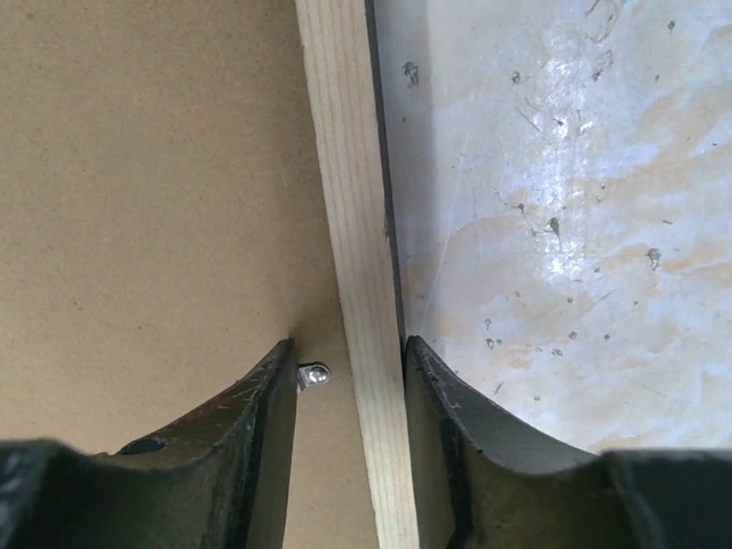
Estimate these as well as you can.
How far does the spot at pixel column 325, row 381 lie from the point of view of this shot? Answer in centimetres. 15.9cm
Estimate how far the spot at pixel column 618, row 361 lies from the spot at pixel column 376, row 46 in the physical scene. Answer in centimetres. 11.7cm
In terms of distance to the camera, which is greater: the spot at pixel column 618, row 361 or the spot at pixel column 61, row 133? the spot at pixel column 618, row 361
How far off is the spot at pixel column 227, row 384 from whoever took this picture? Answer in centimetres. 16.4cm
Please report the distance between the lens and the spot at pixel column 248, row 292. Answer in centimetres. 14.7cm
